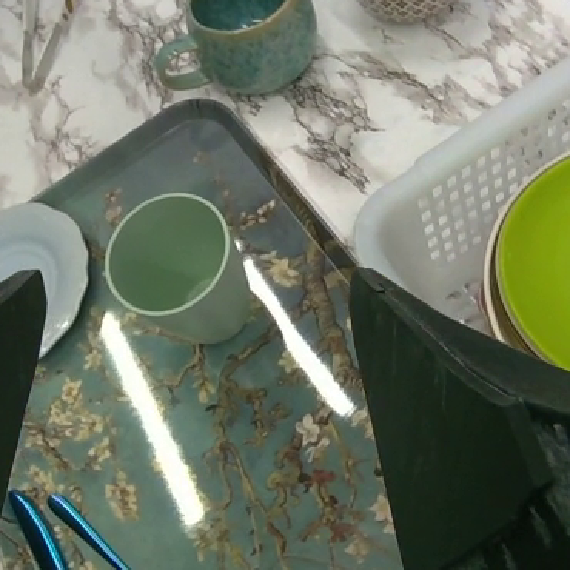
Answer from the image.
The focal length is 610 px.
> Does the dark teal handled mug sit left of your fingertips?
no
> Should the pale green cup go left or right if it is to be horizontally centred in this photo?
right
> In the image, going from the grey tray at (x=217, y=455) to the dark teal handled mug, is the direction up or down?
up
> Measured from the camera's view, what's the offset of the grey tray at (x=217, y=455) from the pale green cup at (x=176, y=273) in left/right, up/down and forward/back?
right by 2.9 centimeters, down by 11.7 centimeters and back by 2.9 centimeters
